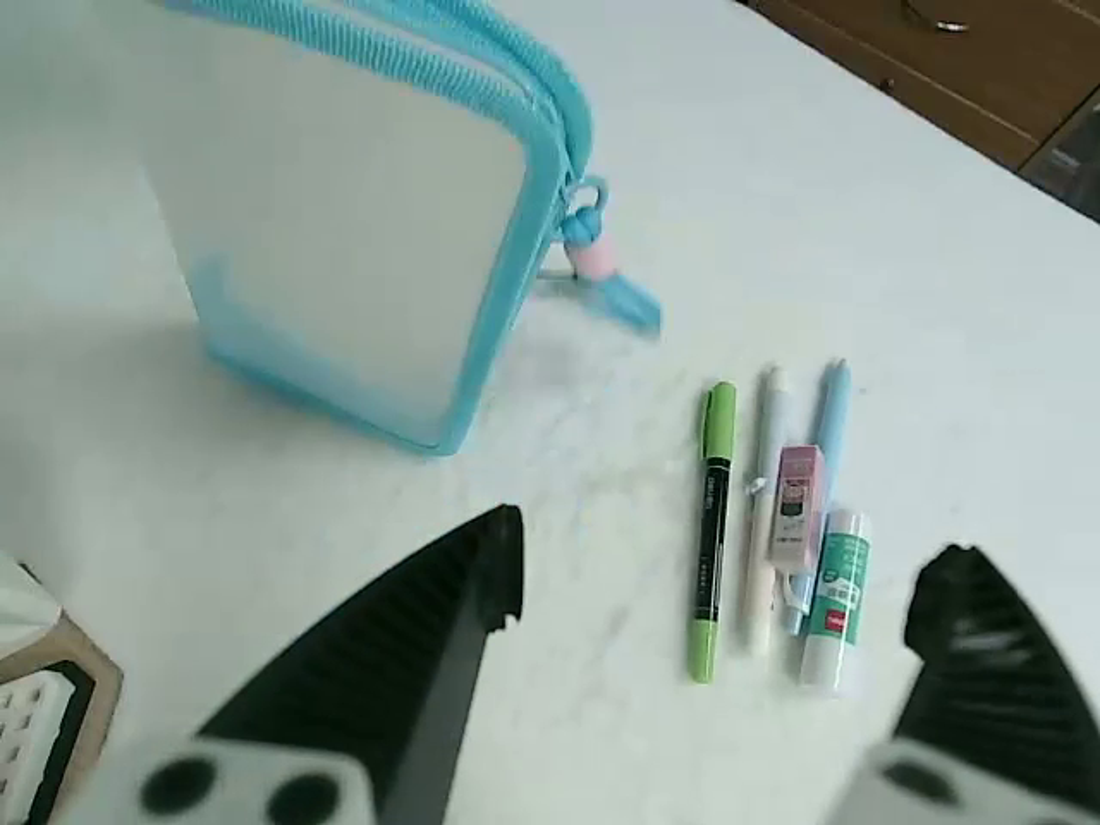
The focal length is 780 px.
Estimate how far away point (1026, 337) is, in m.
0.436
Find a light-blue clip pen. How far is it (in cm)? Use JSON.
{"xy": [837, 385], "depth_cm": 40.7}
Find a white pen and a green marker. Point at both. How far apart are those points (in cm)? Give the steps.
White pen: pixel (774, 413), depth: about 39.7 cm
Green marker: pixel (719, 408), depth: about 38.9 cm
Offset in the image plane: about 3.0 cm
Depth offset = 39.7 - 38.9 = 0.8 cm
Total distance = sqrt(offset in the image plane^2 + depth offset^2) = sqrt(3.0^2 + 0.8^2) = 3.1 cm
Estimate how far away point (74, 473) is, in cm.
34.8
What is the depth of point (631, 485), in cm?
37.5
